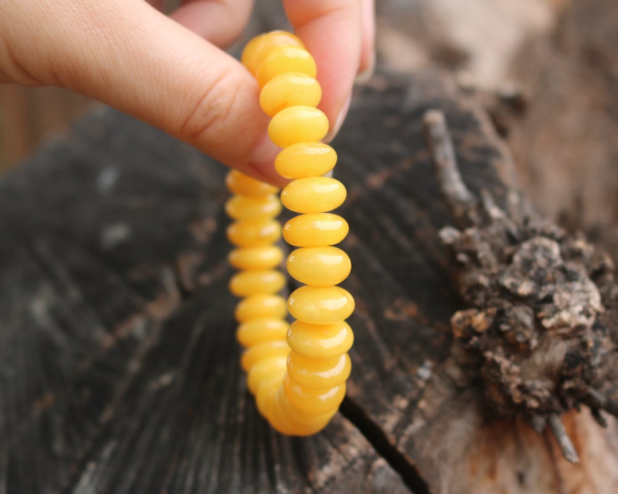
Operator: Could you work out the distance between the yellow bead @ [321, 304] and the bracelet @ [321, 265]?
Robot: 0.6 cm
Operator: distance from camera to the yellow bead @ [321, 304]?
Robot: 12.6 cm
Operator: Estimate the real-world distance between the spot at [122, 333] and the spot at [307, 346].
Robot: 6.8 cm
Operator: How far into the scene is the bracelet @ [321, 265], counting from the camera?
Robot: 12.6 cm
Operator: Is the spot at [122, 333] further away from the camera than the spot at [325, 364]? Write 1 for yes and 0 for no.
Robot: 1
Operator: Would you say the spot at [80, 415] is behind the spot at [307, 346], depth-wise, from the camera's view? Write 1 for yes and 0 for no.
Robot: 1
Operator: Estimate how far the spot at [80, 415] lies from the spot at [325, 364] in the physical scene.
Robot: 6.2 cm
